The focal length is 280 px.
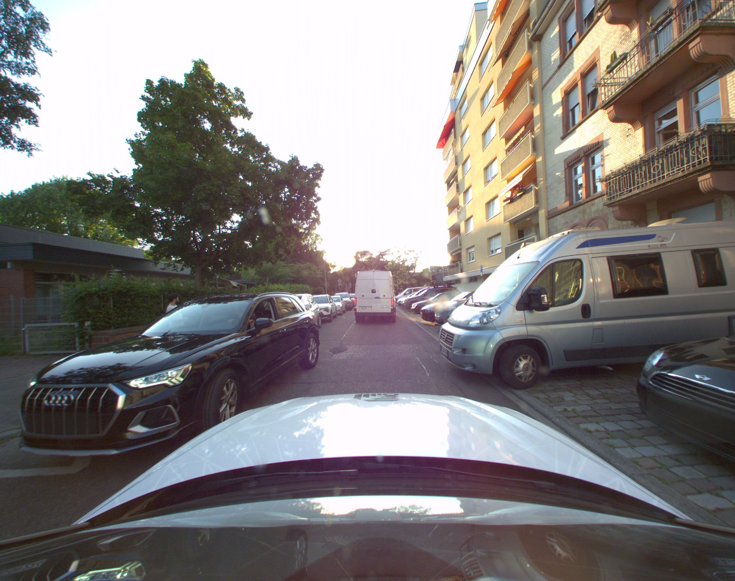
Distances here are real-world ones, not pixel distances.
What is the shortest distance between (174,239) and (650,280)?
16753mm

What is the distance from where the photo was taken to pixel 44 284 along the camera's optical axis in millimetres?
12529

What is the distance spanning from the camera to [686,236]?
4.37 metres

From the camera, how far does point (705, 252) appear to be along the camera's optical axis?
14.1 ft

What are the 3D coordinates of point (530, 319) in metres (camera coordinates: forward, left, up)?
(4.31, -2.48, -0.46)

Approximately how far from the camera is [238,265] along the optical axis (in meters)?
19.3

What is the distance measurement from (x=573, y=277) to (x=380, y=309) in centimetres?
899

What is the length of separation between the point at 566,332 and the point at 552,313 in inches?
14.0

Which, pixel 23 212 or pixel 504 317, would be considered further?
pixel 23 212

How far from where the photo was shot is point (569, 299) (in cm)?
435

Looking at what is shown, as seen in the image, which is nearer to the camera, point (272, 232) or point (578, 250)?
point (578, 250)

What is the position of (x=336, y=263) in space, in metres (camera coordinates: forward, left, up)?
(71.69, 9.46, 6.62)

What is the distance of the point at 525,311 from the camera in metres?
4.32

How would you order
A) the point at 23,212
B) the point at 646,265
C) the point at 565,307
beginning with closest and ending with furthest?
1. the point at 565,307
2. the point at 646,265
3. the point at 23,212

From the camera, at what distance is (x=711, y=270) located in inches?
168

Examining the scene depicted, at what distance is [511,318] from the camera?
14.3 feet

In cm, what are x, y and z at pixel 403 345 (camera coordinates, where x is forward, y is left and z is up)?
(803, -90, -163)

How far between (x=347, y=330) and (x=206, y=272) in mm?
9646

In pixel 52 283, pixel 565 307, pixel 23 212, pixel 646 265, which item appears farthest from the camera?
pixel 23 212

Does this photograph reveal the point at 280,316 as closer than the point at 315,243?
Yes

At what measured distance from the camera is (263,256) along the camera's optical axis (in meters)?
17.3

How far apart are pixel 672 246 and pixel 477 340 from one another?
11.1ft

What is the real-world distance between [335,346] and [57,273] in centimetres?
1485
